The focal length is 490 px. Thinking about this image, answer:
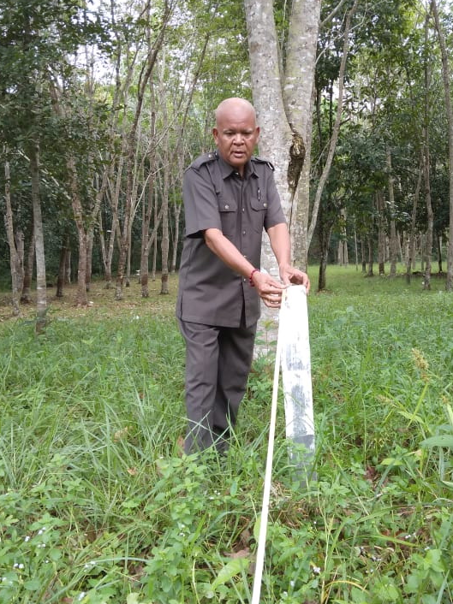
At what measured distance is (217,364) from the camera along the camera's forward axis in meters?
2.68

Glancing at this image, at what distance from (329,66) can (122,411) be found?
13.1 m

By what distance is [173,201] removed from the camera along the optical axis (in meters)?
27.0

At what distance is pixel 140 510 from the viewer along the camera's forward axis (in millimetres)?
2123

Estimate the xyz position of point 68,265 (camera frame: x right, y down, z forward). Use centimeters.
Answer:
(-706, -165, 2258)

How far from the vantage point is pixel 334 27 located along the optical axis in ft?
41.3

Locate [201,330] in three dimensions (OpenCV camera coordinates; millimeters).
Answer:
(-124, 147, 2536)

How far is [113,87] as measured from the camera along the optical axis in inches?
656

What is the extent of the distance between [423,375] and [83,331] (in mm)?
4520

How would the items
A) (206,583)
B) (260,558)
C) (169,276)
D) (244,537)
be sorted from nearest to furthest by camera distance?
(260,558) → (206,583) → (244,537) → (169,276)

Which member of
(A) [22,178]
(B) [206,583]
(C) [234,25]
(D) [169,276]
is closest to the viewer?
(B) [206,583]

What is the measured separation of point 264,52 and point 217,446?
10.3 feet

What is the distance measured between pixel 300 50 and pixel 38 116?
3.81m

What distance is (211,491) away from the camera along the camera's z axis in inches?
84.8

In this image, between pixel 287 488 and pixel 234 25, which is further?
pixel 234 25

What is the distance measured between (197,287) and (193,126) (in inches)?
920

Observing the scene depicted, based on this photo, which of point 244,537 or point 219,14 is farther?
point 219,14

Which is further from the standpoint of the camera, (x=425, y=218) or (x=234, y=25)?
(x=425, y=218)

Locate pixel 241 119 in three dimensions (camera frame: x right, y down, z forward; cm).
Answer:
(7, -89, 237)

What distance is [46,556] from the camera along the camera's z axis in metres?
1.78

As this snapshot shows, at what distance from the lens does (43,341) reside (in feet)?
17.8

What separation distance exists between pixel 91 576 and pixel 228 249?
1384mm

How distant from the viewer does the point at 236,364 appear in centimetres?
271
